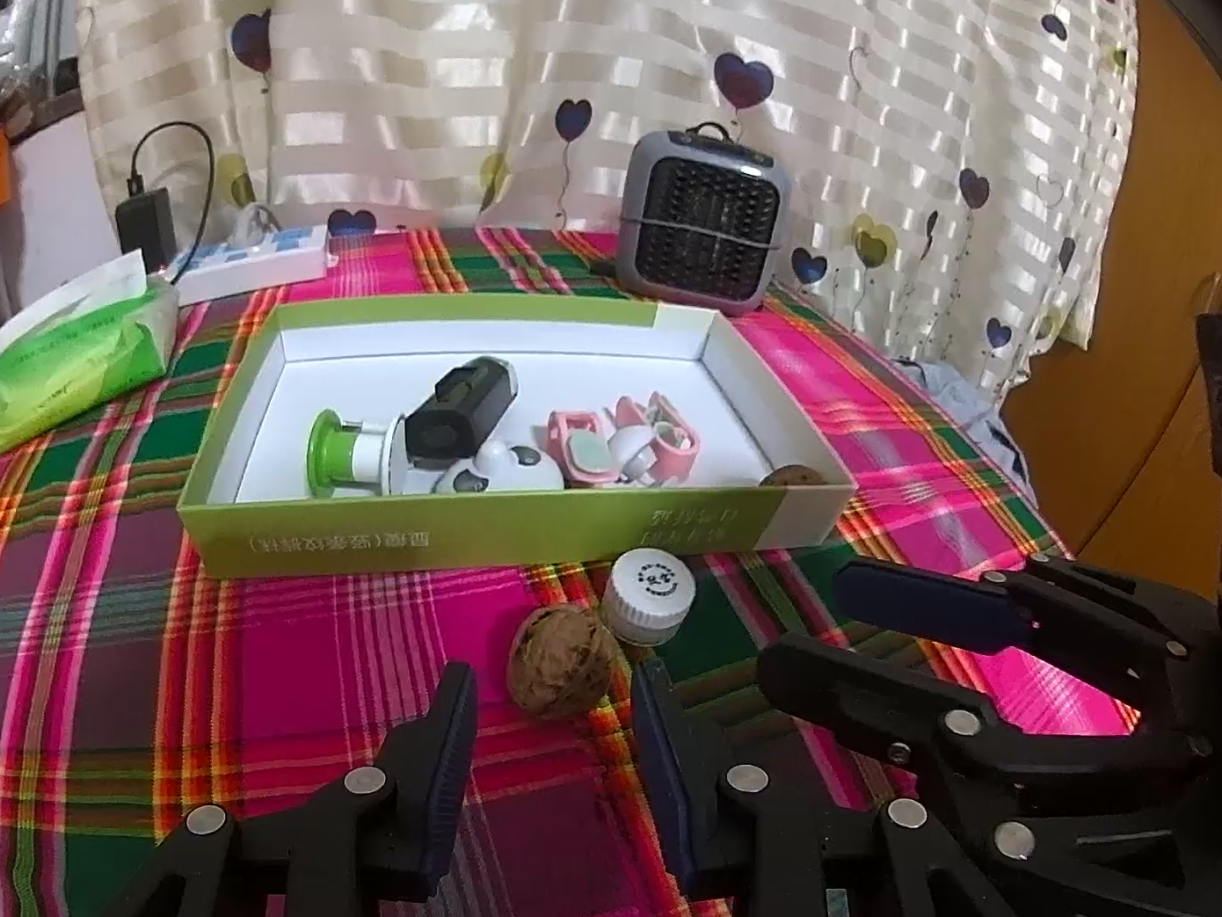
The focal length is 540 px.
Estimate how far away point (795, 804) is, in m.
0.07
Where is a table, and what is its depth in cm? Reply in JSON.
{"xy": [114, 732], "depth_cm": 11.8}
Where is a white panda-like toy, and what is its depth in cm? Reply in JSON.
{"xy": [505, 468], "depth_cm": 18.5}
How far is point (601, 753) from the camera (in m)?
0.14
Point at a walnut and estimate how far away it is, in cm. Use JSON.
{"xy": [563, 660], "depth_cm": 13.4}
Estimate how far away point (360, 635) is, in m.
0.16
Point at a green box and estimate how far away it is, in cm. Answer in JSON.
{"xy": [466, 539], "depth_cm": 16.8}
